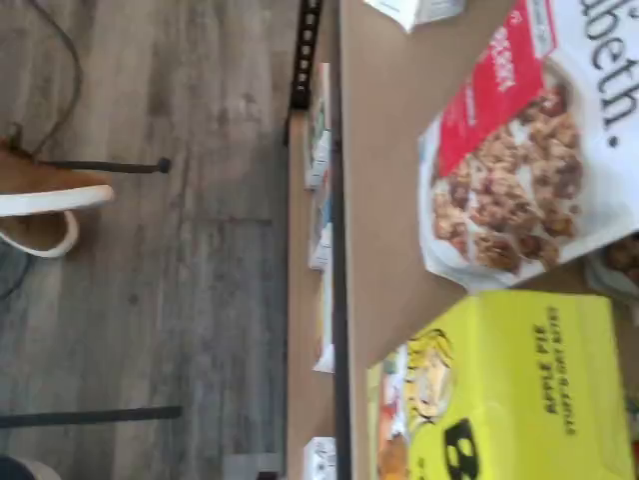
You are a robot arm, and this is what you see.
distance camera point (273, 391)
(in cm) 104.9 centimeters
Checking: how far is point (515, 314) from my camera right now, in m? 0.199 meters
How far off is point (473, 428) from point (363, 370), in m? 0.152 meters
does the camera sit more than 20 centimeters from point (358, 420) yes
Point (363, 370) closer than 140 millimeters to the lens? no
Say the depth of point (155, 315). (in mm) 1073 millimeters
